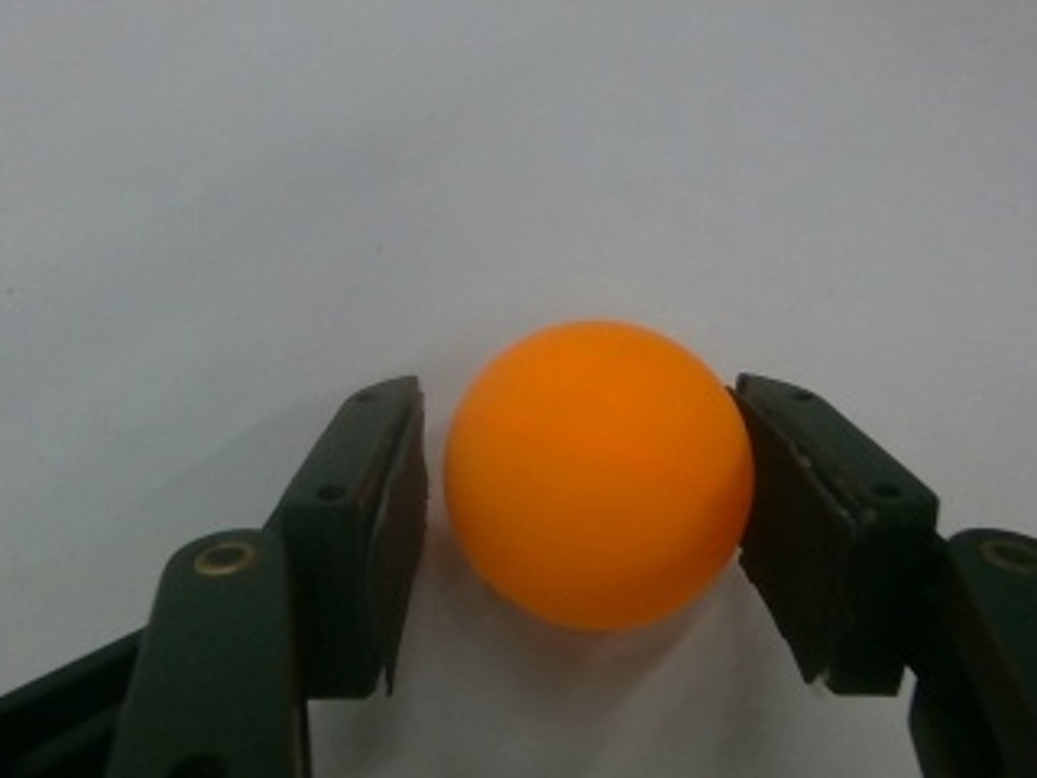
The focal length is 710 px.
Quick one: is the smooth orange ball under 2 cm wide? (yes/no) No.
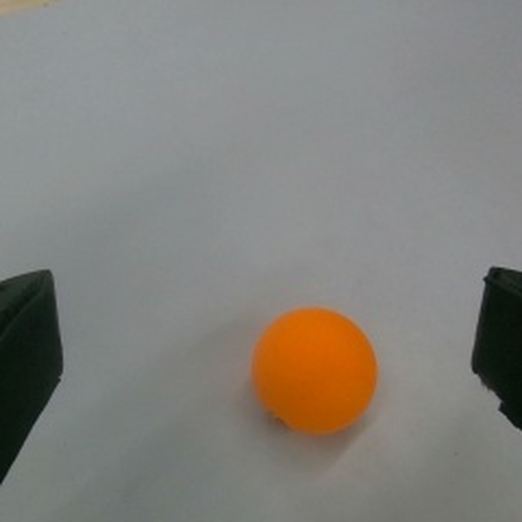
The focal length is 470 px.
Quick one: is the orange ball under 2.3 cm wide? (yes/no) No.
